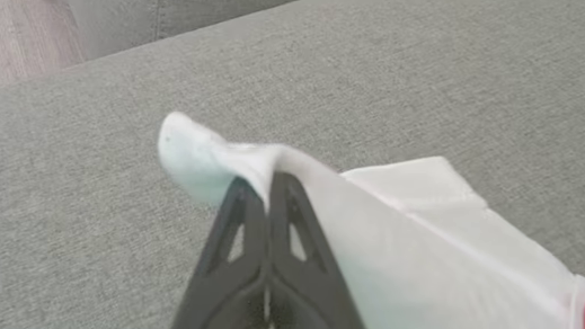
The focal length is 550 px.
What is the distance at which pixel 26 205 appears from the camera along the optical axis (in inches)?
7.89

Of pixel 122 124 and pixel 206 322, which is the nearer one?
pixel 206 322

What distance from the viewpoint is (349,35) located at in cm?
27.4

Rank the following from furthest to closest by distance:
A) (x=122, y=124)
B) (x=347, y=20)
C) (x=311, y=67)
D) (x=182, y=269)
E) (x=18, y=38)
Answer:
1. (x=18, y=38)
2. (x=347, y=20)
3. (x=311, y=67)
4. (x=122, y=124)
5. (x=182, y=269)

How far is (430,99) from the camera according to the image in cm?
24.1

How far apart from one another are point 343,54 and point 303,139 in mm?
61

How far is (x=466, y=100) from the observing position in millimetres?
240

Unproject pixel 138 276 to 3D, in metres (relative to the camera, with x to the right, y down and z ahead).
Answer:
(-0.052, 0.038, 0.184)

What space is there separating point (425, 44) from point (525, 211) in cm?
9.9

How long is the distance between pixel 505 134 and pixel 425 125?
0.032 m

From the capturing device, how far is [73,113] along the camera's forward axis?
235 mm

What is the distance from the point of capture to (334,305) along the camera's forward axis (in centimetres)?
7.4

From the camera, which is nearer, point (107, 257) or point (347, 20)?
point (107, 257)

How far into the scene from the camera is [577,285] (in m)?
0.177

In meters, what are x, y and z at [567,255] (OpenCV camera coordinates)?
(0.096, 0.032, 0.197)

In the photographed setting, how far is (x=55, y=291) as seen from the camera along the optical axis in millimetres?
180

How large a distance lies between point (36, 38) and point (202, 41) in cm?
57.4

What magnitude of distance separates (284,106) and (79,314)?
0.381 feet

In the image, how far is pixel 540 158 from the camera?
0.222m

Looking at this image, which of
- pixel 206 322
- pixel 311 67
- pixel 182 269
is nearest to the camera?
pixel 206 322

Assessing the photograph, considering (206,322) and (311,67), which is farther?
(311,67)

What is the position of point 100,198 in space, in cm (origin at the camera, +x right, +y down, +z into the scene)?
(-7.2, 1.3, 20.3)

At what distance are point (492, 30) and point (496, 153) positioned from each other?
8.2 cm
